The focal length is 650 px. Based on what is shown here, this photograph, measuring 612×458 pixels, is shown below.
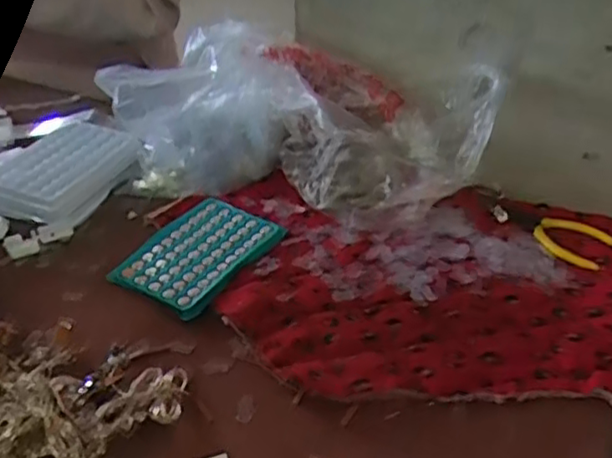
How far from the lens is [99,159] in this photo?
0.628 meters

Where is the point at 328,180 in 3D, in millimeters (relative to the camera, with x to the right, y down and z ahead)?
(20, -43, 579)

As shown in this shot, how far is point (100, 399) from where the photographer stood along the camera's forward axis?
42.8 cm

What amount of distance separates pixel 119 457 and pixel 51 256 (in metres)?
0.230

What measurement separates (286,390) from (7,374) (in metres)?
0.177

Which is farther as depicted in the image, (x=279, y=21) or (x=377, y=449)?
(x=279, y=21)

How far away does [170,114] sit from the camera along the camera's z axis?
2.027 feet

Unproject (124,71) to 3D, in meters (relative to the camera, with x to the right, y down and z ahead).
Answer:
(-0.152, -0.133, 0.548)

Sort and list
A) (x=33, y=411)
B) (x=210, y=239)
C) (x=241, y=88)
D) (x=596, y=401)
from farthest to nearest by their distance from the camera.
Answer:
(x=241, y=88) > (x=210, y=239) > (x=596, y=401) > (x=33, y=411)

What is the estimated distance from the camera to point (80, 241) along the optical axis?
0.585 m

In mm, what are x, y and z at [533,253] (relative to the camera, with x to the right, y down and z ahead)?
(194, 21, 555)

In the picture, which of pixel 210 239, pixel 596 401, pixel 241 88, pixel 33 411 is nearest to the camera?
pixel 33 411

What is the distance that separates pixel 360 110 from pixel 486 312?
233mm

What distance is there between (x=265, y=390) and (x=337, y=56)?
0.378 meters

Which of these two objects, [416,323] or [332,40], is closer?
[416,323]

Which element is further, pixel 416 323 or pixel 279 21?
pixel 279 21

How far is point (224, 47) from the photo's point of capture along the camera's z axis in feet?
1.995

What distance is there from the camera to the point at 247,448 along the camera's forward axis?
1.344 ft

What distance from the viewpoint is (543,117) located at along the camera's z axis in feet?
1.888

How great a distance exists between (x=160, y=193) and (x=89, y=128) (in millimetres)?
108

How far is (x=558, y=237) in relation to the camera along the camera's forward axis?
57.3 centimetres

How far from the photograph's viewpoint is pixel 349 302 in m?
0.509

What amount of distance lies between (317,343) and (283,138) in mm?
246
